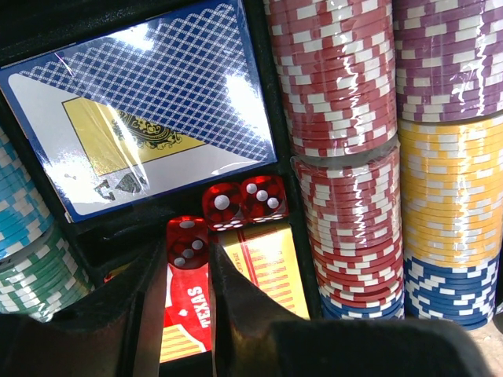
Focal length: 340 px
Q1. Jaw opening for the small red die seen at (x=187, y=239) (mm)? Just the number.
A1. 18

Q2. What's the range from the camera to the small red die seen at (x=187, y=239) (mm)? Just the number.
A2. 143

